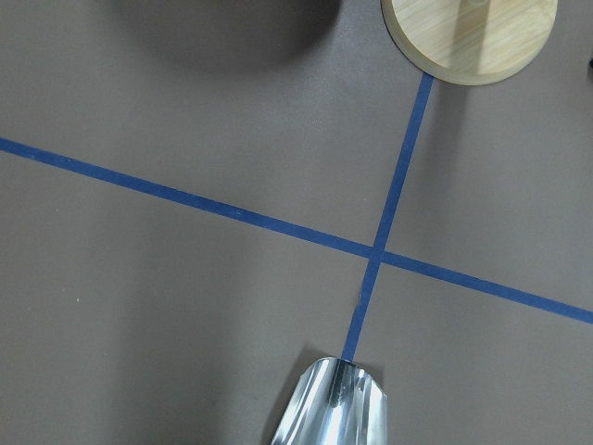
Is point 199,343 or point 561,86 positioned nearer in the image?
point 199,343

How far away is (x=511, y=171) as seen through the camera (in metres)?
0.364

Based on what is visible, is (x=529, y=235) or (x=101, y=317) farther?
(x=529, y=235)

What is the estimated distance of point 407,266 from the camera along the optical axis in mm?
355

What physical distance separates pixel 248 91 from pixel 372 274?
0.183m

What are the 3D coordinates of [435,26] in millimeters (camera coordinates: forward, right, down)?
(352, 114, -160)

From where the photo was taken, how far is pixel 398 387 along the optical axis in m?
0.352

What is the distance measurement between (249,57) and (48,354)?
0.945 feet

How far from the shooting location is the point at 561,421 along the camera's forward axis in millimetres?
357

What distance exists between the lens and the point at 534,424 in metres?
0.356

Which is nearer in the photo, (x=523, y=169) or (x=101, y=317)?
(x=101, y=317)

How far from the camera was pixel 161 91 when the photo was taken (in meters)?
0.350

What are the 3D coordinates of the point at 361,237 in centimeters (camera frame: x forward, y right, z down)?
(35.4, 5.3, 1.4)

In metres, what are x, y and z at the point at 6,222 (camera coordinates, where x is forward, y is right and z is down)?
(0.339, -0.231, 0.001)

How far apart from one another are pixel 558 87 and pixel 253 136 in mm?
266

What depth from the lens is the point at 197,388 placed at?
0.342 m

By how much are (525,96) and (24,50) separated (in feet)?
1.374

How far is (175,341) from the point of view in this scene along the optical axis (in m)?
0.343

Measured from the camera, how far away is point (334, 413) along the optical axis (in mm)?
329

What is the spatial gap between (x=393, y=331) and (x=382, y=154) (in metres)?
0.147

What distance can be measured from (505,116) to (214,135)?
0.247 m
